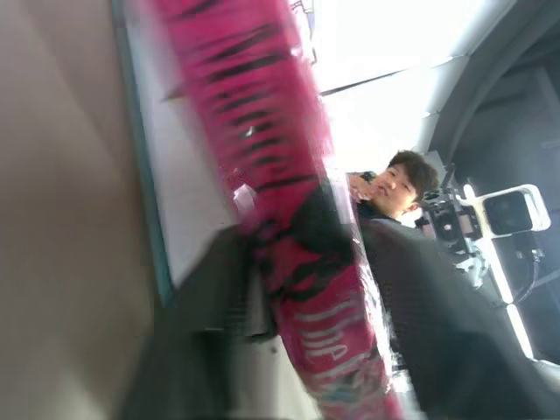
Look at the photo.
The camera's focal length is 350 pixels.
The camera sees the spot at (275, 114) at a depth of 3.0 in.
Measured from the camera, the closer of the spot at (83, 351) and the spot at (455, 220) is the spot at (83, 351).
The distance separating the spot at (353, 301) and the spot at (298, 164) is roughly 1.4 in.
The direct distance between the spot at (275, 114) and the spot at (455, 220) works out to 12.2 in.
The estimated depth of the spot at (298, 164) from the camera is 3.0 in.
The distance between the camera and the spot at (353, 301) comes out to 3.4 in.
Looking through the camera, the spot at (286, 237) is about 3.2 in away.
The spot at (346, 226) and the spot at (286, 237) sit about 0.6 in from each other.
